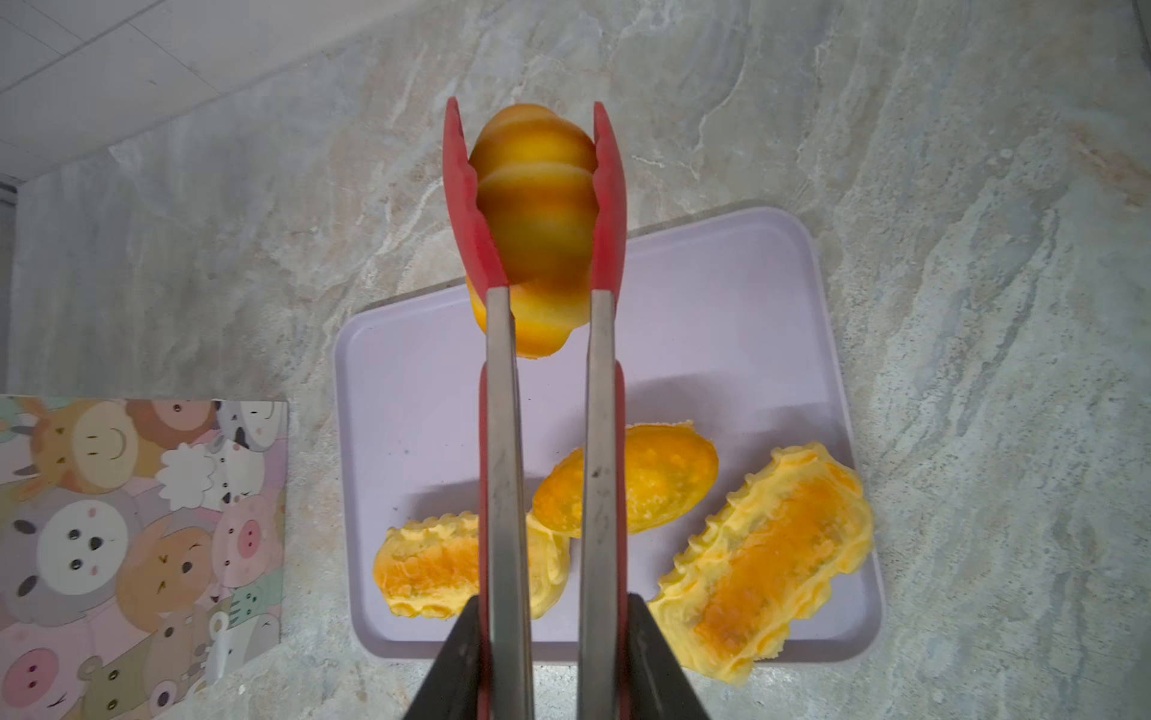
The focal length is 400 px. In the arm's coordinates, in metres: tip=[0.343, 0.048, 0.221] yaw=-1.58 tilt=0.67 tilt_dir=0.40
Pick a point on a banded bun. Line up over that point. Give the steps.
Banded bun: pixel (535, 206)
Going straight down, the gripper lands at: (549, 621)
Gap right in the picture ~ -0.008 m
Gap up in the picture ~ 0.105 m
Picture right, in the arm's axes = (cos(yaw), sin(yaw)) = (cos(-1.58), sin(-1.58)) = (-0.009, -1.000)
Picture up, in the arm's axes = (-sin(yaw), cos(yaw)) = (1.000, -0.009)
Move = gap right * picture right + gap up * picture up = -0.008 * (-0.009, -1.000) + 0.105 * (1.000, -0.009) = (0.105, 0.007) m
Goal = tip + move = (0.343, 0.048) + (0.105, 0.007) = (0.448, 0.055) m
Distance to move = sqrt(0.105**2 + 0.007**2) = 0.105 m
Lined up before moving (within 0.02 m)? 0.105 >= 0.02, so no
